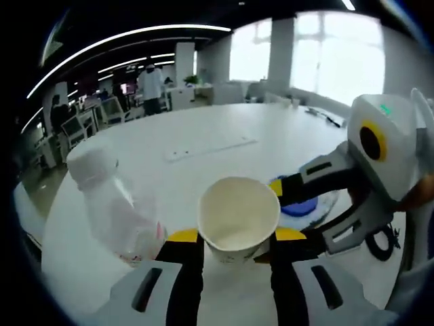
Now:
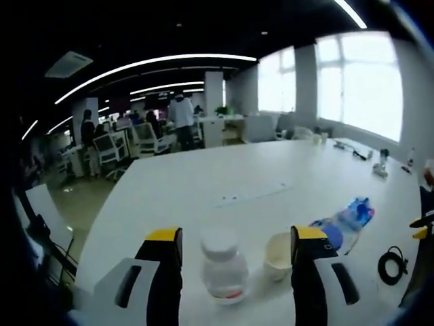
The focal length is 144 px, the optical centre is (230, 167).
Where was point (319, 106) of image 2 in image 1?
[293, 76]
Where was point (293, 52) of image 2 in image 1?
[270, 23]
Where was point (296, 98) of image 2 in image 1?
[269, 67]
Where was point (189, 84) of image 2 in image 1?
[159, 57]
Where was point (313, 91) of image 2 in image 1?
[287, 61]
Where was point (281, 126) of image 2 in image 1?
[251, 94]
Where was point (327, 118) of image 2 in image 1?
[301, 88]
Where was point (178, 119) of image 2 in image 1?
[146, 91]
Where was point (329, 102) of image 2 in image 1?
[304, 73]
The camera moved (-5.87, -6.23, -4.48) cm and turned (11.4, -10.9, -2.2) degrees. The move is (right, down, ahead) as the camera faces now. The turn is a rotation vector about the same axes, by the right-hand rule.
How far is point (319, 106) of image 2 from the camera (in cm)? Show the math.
In image 1: (293, 76)
Lens distortion: too large to triangulate
Depth by eye ≈ 226.9 cm
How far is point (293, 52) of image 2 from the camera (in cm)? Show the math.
In image 1: (270, 23)
Lens distortion: too large to triangulate
Depth by eye ≈ 234.4 cm
